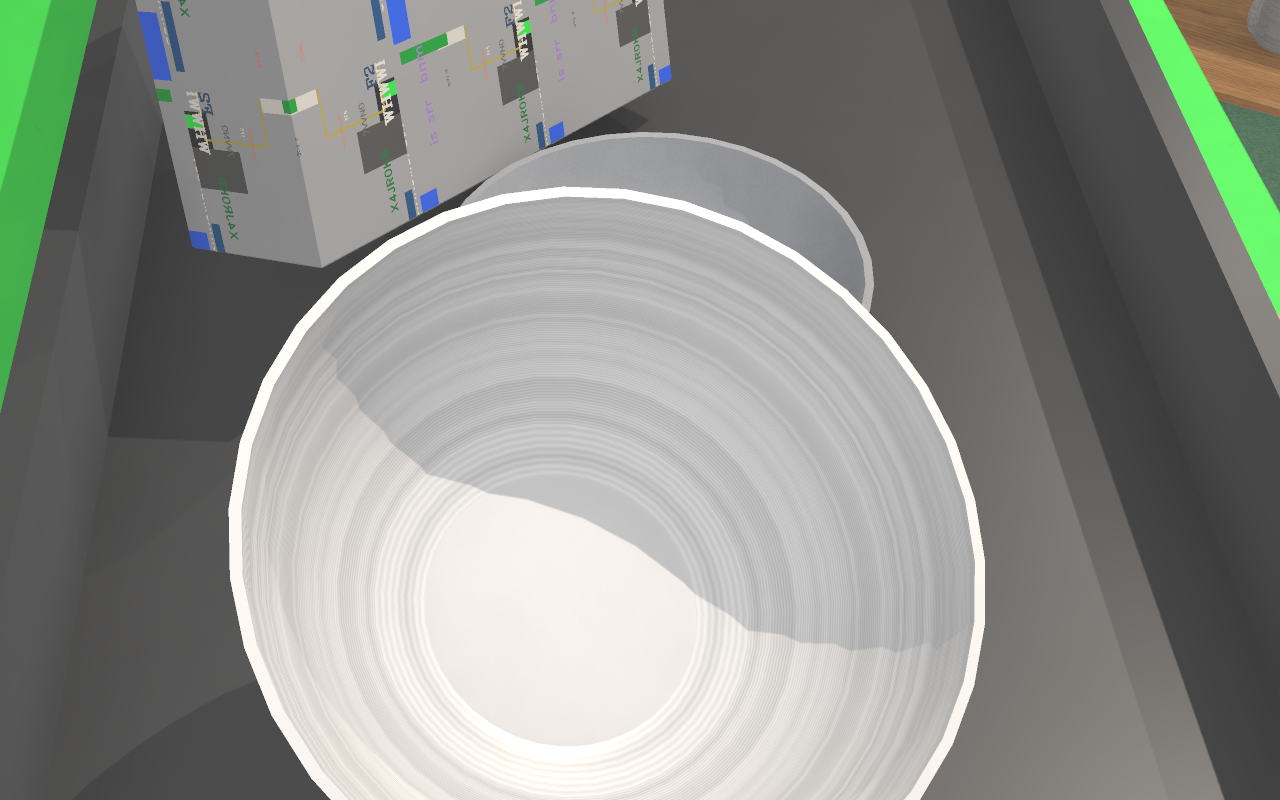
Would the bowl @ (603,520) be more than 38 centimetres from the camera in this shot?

yes

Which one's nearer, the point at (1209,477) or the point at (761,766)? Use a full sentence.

Out of the point at (1209,477) and the point at (761,766), closest to the camera is the point at (761,766).

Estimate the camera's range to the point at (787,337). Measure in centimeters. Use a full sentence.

The range from the camera to the point at (787,337) is 53.0 centimetres.

